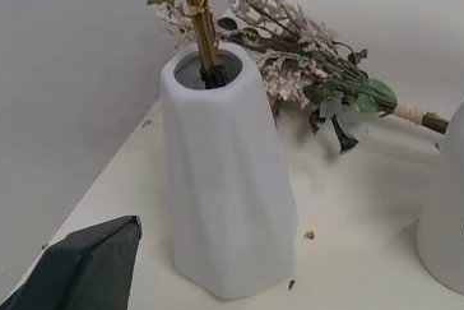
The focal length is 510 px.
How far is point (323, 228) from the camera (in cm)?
30.9
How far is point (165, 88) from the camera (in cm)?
20.2
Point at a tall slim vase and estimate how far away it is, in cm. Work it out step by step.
Position in the image: (232, 203)
Opposite edges: (168, 175), (285, 167)
Span in pixels = √((285 − 168)² + (175 − 167)²) = 117 px
Actual span ≈ 5.5 cm
Distance = focal length × actual span / span in pixels = 510 × 5.5 / 117 = 24.0 cm
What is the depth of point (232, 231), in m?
0.242
